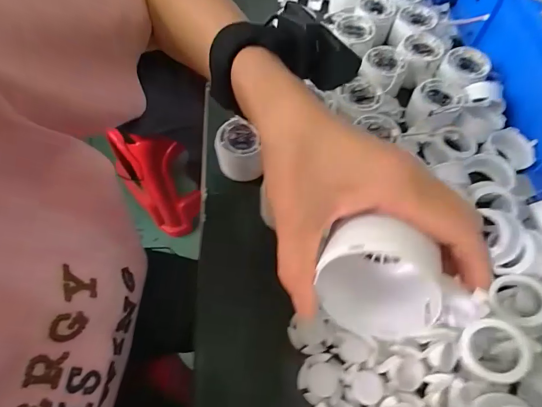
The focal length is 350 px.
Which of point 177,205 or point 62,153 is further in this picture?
point 177,205

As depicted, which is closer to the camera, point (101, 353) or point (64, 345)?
point (64, 345)

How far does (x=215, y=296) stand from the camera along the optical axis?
0.44m

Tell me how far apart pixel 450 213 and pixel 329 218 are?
0.05 m

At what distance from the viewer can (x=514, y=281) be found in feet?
1.06

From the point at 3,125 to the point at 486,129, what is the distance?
0.47 metres

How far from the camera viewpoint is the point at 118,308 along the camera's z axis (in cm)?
27.0

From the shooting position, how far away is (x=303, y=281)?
17.9cm

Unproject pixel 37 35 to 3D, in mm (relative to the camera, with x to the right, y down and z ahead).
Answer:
(-142, -102, 212)

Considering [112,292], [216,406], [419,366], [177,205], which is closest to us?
[112,292]

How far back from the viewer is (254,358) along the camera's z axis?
1.388ft

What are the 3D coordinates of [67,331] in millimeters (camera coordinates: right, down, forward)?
(-132, 83, 227)

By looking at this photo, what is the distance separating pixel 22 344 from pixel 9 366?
0.041 feet

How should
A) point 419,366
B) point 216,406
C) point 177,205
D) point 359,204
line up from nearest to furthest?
1. point 359,204
2. point 419,366
3. point 216,406
4. point 177,205

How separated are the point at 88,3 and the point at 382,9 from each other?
41.3cm

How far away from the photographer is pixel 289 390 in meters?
0.40

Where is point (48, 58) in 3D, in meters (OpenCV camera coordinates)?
(-0.139, -0.091, 0.218)

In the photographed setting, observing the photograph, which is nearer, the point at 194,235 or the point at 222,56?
the point at 222,56

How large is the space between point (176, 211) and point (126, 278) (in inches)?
31.29

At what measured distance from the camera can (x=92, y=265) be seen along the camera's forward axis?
0.817ft

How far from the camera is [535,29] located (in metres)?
0.43

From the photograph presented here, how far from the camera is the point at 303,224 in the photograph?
0.572 feet
